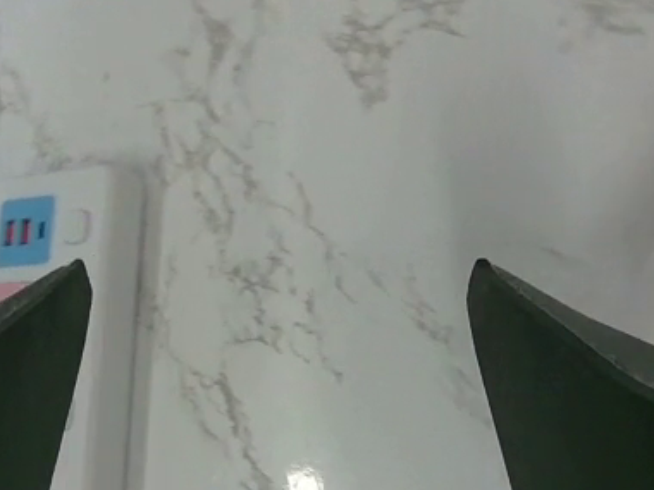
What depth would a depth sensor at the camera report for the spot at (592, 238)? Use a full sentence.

The range from the camera to the spot at (592, 238) is 10.7 in.

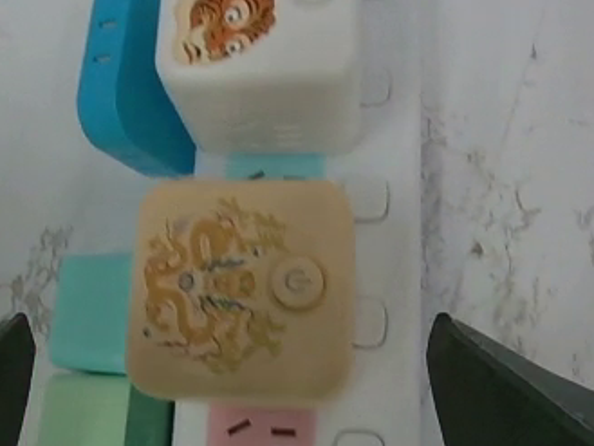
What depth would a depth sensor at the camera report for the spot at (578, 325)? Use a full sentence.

The range from the camera to the spot at (578, 325) is 10.1 in.

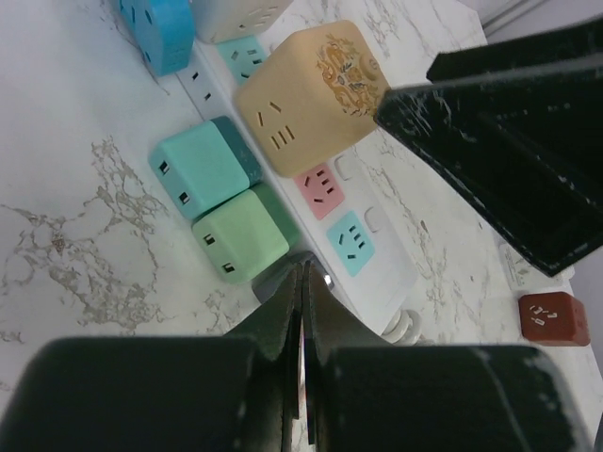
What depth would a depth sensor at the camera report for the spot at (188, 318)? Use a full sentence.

The range from the camera to the spot at (188, 318) is 7.4 in.

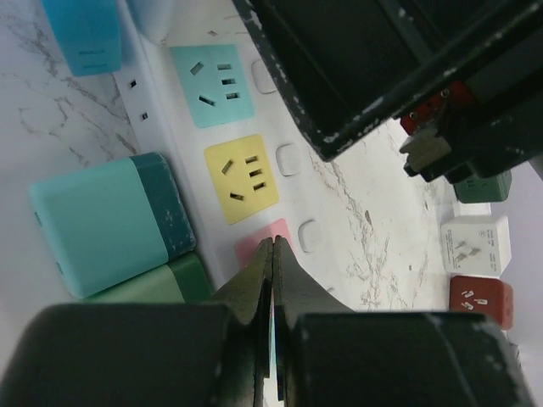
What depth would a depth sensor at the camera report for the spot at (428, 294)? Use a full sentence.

The range from the camera to the spot at (428, 294) is 14.3 in.

